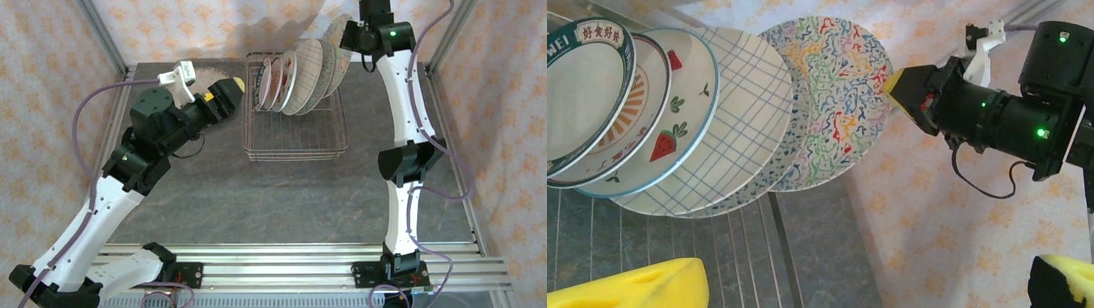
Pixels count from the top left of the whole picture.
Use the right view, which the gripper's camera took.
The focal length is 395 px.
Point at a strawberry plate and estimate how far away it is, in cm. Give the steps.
Position in the image: (672, 121)
Edges: (626, 195), (697, 35)
Apparent span = sqrt((697 - 626)**2 + (195 - 35)**2) = 175 px
Physical span ~ 18.9 cm
Depth = focal length * physical span / apparent span = 395 * 18.9 / 175 = 42.7 cm
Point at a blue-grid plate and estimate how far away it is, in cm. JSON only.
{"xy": [742, 125], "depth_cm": 45.3}
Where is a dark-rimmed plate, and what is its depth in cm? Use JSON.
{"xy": [581, 90], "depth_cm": 38.5}
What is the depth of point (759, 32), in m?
0.666
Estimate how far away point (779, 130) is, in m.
0.438
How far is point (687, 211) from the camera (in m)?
0.405
